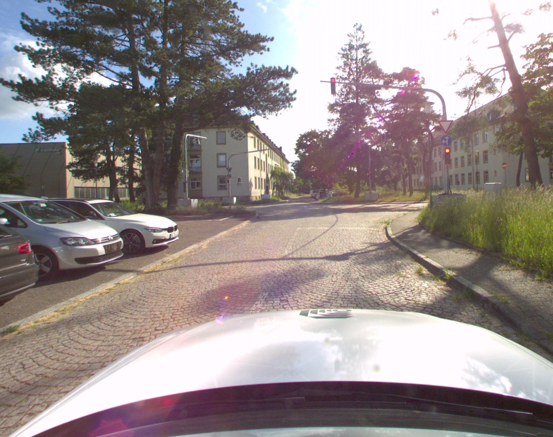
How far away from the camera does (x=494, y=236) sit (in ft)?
21.5

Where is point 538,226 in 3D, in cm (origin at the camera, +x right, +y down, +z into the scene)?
(519, 17, 567)

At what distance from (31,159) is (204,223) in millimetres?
51643

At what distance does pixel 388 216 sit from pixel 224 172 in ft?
120

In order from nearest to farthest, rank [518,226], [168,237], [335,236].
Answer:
1. [518,226]
2. [168,237]
3. [335,236]

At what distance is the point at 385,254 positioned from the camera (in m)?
7.42

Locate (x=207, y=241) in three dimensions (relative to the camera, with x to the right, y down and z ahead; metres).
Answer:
(-2.26, 0.73, 11.40)

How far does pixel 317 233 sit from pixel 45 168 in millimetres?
57252

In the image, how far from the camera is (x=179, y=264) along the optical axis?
7.81 meters

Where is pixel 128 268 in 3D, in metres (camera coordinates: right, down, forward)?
(-3.17, 1.05, 7.69)

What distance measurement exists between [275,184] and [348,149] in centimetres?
2816

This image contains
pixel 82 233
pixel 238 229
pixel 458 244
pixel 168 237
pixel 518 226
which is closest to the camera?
pixel 518 226

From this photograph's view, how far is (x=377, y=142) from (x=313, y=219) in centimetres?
2275

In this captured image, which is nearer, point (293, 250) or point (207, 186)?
point (293, 250)

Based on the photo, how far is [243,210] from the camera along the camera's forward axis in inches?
878

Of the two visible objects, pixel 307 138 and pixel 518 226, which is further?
pixel 307 138

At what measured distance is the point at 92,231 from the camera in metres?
7.36

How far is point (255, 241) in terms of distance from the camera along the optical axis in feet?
34.4

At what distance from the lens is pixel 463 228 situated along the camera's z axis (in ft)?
26.3

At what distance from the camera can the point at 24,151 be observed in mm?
54656

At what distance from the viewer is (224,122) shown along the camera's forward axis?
63.9ft

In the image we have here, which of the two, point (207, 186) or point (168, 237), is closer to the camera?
point (168, 237)

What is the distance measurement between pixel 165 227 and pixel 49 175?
55.5 m
